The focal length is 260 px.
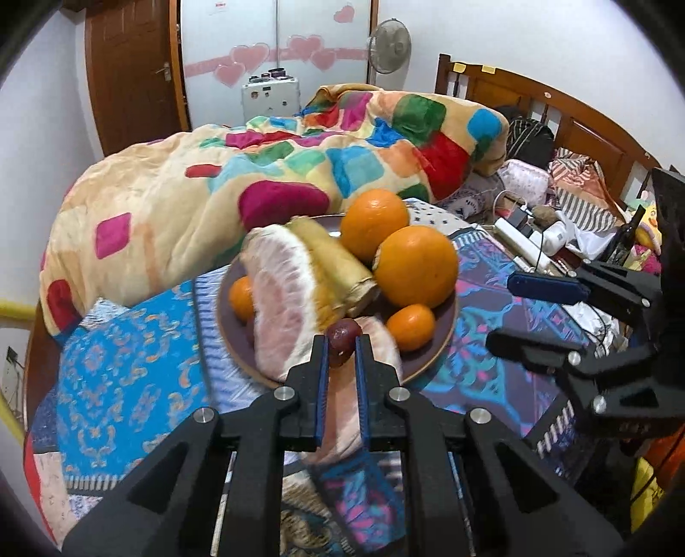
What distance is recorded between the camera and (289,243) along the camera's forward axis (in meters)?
0.17

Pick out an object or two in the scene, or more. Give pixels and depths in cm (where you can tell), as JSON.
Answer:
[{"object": "small dark red fruit", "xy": [343, 339], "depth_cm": 12.1}, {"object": "power strip", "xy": [522, 246], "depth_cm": 53.6}, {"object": "brown plate", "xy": [445, 339], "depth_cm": 16.6}, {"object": "colourful blanket", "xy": [257, 180], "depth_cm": 38.7}, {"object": "bottle", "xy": [621, 240]}, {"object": "patterned cloth", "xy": [129, 369], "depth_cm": 16.1}]

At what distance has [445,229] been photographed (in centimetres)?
28.9

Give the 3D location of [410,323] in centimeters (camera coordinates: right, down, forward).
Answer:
(4.2, 3.0, 16.0)

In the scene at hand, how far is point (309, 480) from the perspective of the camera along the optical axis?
0.395 feet

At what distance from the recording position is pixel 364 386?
8.4 cm

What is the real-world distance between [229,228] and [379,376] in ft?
1.16

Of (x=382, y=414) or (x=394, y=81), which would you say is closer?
(x=382, y=414)

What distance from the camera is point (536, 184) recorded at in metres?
0.68

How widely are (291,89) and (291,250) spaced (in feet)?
5.23

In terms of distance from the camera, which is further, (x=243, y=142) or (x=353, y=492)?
(x=243, y=142)

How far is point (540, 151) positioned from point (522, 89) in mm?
431

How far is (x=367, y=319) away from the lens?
0.17 m

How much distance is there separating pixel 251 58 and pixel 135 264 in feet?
5.87

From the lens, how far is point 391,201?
208 millimetres

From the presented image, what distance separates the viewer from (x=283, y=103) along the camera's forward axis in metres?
1.32

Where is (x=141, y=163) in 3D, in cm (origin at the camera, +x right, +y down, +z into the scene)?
(-53.1, -29.5, 49.5)

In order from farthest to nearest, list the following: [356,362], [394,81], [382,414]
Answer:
[394,81], [356,362], [382,414]
